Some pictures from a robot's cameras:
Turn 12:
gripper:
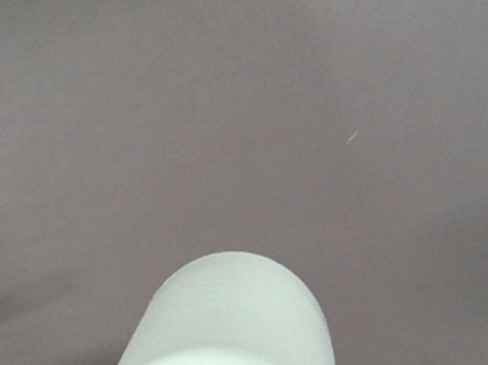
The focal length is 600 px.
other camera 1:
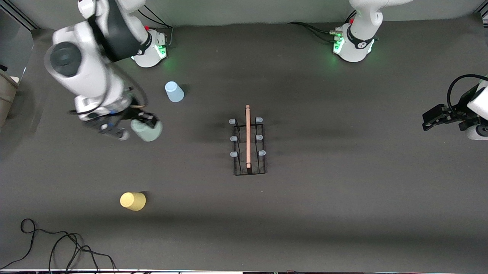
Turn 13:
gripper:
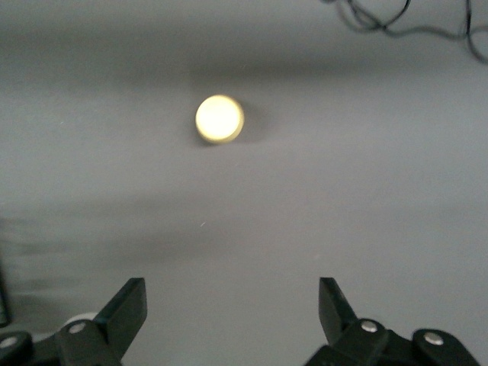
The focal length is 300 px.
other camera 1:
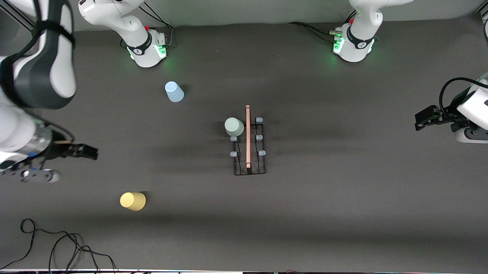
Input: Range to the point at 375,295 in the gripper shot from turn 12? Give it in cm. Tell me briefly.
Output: About 46.0 centimeters.
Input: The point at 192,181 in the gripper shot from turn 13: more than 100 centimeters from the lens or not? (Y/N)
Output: N
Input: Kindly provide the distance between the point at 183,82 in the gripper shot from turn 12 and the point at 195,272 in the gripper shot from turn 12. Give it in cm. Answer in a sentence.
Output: It's about 28.9 centimeters.
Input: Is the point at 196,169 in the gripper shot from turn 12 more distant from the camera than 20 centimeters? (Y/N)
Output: Y
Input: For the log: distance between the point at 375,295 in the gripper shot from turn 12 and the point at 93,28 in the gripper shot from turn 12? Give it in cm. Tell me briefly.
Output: Just about 29.0 centimeters.
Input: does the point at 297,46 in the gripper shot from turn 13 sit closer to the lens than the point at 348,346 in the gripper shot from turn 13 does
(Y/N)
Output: N
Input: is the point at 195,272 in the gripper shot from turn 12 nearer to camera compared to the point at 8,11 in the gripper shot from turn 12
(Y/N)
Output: Y
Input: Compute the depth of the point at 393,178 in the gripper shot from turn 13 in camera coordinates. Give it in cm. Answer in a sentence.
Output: The depth is 52.2 centimeters.
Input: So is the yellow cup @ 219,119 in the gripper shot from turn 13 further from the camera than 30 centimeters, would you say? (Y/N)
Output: Y
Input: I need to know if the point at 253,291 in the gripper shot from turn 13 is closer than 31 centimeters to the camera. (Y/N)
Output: N
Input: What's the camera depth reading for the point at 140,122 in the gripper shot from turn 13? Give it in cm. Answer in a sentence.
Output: Its depth is about 47.9 centimeters.
